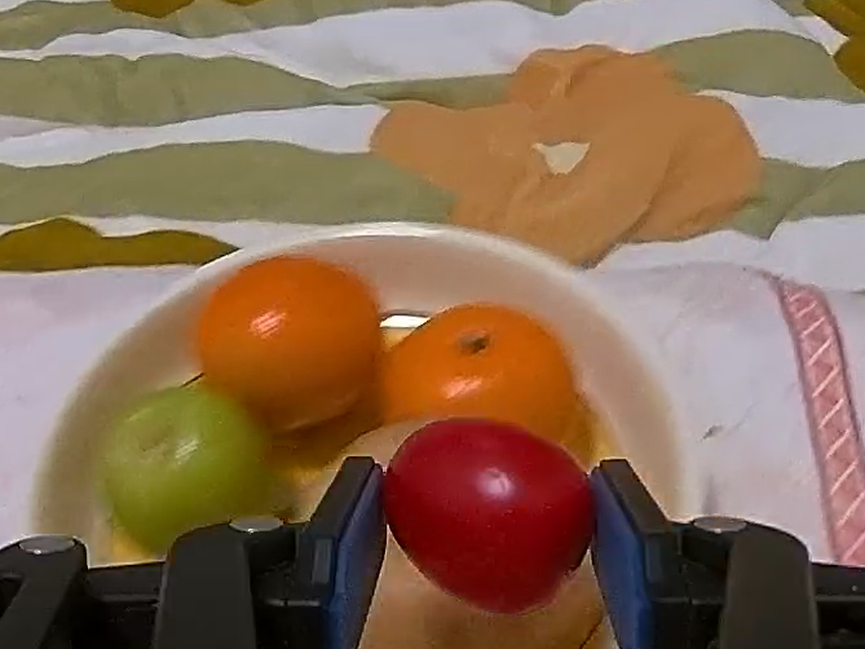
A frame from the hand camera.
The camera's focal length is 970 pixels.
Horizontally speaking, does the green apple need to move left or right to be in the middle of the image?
right
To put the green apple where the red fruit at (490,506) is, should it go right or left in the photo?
right
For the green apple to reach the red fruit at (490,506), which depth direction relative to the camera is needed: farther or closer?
closer
